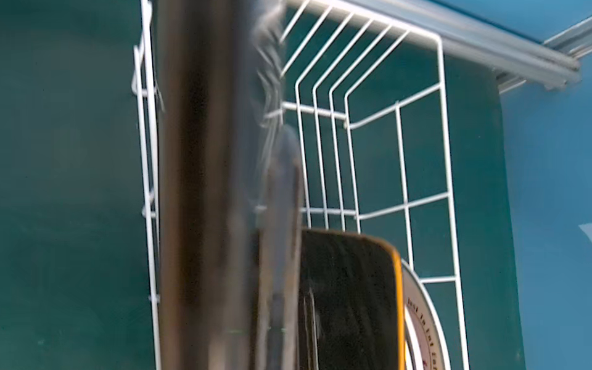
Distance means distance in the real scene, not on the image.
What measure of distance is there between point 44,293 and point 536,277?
0.729 meters

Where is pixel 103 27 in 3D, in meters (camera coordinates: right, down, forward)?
(-0.174, -0.129, 0.377)

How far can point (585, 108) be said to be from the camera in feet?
2.298

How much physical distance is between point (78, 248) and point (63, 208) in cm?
3.4

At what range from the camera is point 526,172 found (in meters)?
0.748

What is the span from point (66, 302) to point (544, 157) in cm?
72.4

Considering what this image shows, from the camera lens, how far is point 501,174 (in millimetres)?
731

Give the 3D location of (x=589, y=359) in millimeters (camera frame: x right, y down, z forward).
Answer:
(442, 254, 660)

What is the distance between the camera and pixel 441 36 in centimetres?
56.0

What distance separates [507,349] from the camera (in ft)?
2.186

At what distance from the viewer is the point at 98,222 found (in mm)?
342

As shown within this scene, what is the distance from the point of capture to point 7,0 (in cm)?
33.6

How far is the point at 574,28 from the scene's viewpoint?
27.92 inches

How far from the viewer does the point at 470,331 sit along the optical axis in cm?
62.0

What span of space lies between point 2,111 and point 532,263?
2.507ft

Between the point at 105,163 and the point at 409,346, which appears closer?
the point at 409,346

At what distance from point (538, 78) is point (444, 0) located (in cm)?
20.8

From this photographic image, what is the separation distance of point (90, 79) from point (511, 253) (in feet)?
2.164

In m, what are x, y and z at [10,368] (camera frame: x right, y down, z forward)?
(-0.224, 0.133, 0.281)
